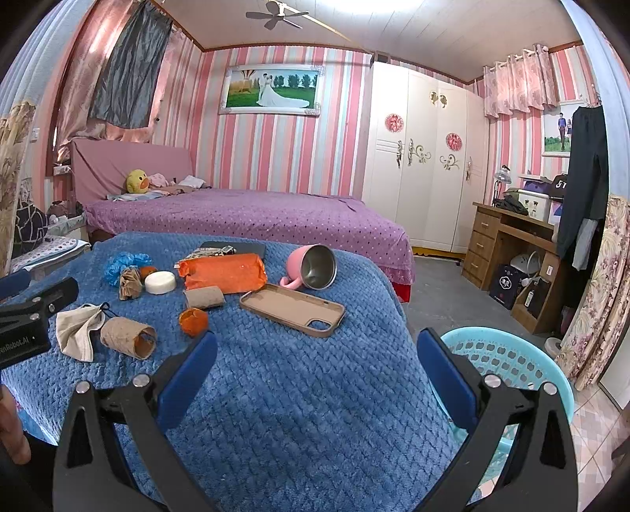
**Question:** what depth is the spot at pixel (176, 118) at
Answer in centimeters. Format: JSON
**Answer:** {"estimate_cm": 230.0}

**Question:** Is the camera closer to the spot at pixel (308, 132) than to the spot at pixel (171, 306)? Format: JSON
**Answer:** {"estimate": false}

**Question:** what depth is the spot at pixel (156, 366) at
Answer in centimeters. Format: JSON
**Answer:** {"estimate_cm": 19.7}

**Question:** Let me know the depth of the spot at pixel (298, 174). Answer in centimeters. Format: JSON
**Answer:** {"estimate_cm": 292.8}

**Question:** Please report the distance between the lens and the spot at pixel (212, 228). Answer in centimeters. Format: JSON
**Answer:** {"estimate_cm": 111.3}

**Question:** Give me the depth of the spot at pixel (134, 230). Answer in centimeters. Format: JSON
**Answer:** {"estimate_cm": 111.1}

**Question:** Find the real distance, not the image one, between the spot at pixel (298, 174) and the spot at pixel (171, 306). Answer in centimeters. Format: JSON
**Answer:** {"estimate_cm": 284.9}

